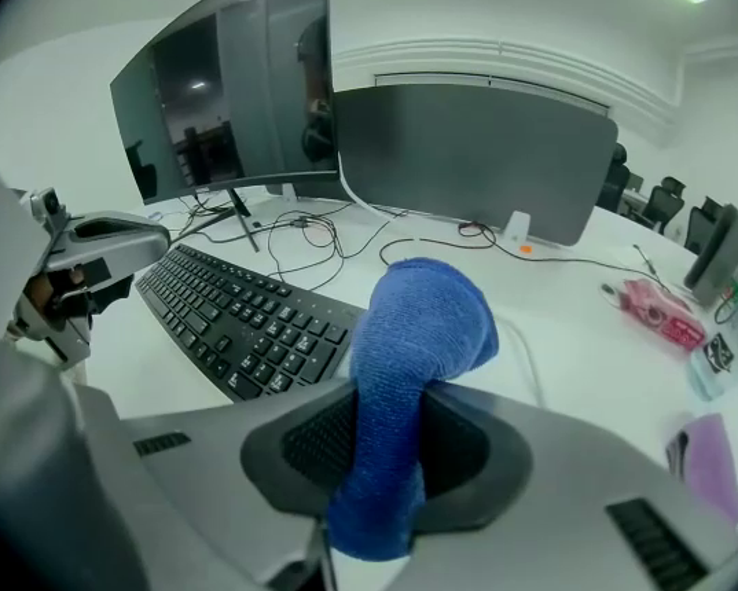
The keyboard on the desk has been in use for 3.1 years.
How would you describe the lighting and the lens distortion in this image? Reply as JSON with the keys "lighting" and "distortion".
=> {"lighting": "bright indoor", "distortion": "wide-angle fisheye"}
What depth does the camera see the cloth near (408, 351) at? A rough figure will do. Say it as you would aloud.
=> Eighty-seven millimetres
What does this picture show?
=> A robot gripper holds a blue cloth over a white office desk with monitors, a black keyboard, loose cables and a few small items.
How far away from the viewer does point (378, 352) sit? A rough figure will do. Say it as you would aloud.
=> Ninety-four millimetres
How far do you reckon the cloth near (408, 351) is from the keyboard near (237, 318)? A rough figure will do. Say it as you would aloud.
=> One hundred ninety-seven millimetres
Looking at this photo, is point (242, 237) or the keyboard near (237, 318) farther from where the picture was taken?
=> Point (242, 237)
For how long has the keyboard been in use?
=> The keyboard has been in use for 3.1 years.
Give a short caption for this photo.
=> Gripper holding a blue cloth at a desk
